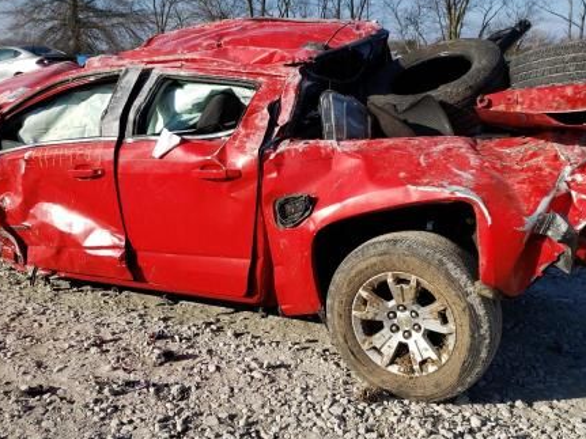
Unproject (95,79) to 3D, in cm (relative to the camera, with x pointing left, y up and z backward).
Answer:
(118, 84, -399)

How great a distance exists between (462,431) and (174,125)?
217cm

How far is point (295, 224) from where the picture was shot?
3.23 metres

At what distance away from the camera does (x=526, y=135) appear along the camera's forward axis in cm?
307

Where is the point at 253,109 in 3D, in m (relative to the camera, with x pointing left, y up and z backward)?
(0.20, 0.57, -3.44)

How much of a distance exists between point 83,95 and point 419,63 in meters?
2.20

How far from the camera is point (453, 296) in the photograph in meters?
2.86

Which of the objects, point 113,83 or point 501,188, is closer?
point 501,188

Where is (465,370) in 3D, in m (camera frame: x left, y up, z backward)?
(-0.76, -0.66, -2.88)

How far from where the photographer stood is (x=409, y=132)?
11.2 ft

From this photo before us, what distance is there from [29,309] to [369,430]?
249 cm

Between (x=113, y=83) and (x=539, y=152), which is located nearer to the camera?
(x=539, y=152)

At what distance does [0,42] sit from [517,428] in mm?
47125

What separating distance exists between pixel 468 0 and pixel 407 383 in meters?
32.7

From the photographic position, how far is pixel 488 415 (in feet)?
9.79

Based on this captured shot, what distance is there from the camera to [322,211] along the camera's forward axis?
3.15 m

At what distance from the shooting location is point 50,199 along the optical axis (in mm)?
4061

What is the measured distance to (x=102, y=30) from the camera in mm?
38230

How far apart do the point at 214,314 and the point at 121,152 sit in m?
1.17

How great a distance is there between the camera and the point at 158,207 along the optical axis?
361cm

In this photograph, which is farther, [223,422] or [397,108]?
[397,108]
